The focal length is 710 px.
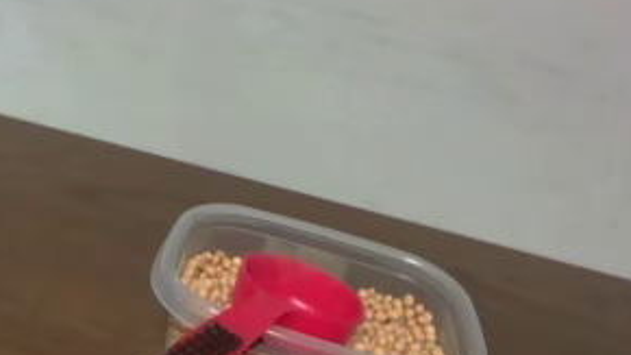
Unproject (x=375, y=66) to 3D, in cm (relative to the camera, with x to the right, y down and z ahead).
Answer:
(4.3, -8.6, 59.1)

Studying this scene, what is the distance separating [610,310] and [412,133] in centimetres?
20.5

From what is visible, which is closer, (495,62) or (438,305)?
(438,305)

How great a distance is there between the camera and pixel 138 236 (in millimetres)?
480

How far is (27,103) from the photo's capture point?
1.946ft

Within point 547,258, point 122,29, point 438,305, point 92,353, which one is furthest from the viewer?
point 547,258

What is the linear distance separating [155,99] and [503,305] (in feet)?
1.046

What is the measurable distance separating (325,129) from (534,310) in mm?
212

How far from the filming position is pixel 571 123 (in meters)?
0.614

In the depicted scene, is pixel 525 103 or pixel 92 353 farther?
pixel 525 103

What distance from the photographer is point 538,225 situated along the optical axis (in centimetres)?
64.7

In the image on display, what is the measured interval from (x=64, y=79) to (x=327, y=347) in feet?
1.278

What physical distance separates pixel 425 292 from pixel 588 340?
0.204m

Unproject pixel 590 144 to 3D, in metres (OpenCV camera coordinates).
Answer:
(0.210, -0.023, 0.620)

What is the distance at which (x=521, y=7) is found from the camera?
1.897ft

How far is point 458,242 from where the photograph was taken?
63.6 centimetres

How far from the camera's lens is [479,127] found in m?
0.613

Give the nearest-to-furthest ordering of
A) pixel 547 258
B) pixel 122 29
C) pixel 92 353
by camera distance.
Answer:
pixel 92 353
pixel 122 29
pixel 547 258

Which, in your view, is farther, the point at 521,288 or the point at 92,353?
the point at 521,288

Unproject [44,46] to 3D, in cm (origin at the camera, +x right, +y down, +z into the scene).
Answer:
(-22.7, -11.2, 57.6)

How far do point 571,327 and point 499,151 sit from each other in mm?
150

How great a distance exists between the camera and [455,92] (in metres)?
0.601

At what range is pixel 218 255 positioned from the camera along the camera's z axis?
15.17 inches
